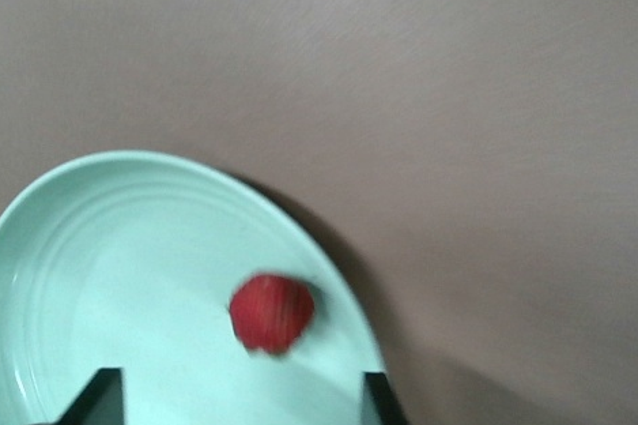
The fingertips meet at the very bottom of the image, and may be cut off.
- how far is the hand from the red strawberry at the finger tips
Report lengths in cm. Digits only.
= 3.9
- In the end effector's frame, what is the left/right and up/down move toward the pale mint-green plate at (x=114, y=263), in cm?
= left: 6.2, up: 3.2
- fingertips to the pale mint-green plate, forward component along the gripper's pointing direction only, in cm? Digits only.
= 7.6
